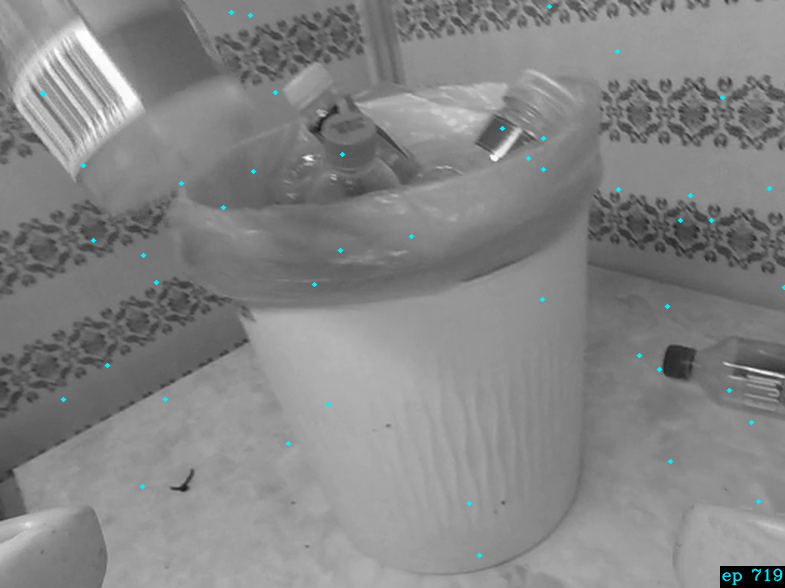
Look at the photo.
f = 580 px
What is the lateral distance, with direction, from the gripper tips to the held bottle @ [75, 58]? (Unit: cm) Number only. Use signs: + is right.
-7.9
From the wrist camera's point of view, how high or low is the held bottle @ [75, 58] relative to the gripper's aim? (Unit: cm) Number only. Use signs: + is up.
6.8
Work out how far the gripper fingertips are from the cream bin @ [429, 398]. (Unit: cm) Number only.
23.8
